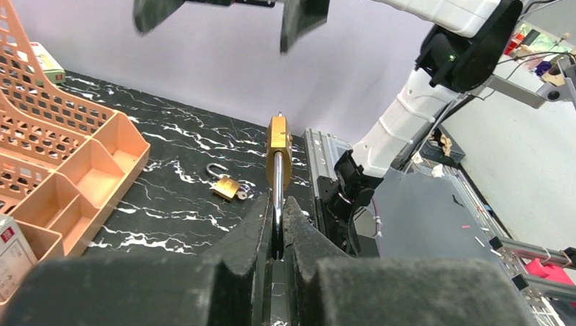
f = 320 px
Q: How far away does the spot at (x=406, y=125) sit from the point where this was shot? I need it in cm. Answer in JSON.
A: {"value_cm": 50.3}
Q: From this vantage point, how far off is the spot at (x=3, y=131)? I need it in cm. Answer in JSON.
A: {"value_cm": 47.7}
Q: From where the camera is, is the spot at (x=489, y=201) the more distant one compared to the spot at (x=161, y=168)? Answer in JSON.
A: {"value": true}
Q: Tell me how far into the scene the spot at (x=464, y=143) sits, measured from the camera. I need it in cm. Answer in JSON.
A: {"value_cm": 291.6}
Q: How far would I have to move to get from the spot at (x=489, y=201) to the spot at (x=406, y=125) in a straight line? I need it in cm. Answer in JSON.
A: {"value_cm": 253.1}
Q: how about the spot at (x=491, y=198), is it farther than 200 centimetres from the camera
Answer in JSON.
A: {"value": true}
Q: What's the length of the vector from the spot at (x=464, y=143) to the spot at (x=491, y=198)? I need it in cm. Answer in JSON.
A: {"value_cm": 60.3}
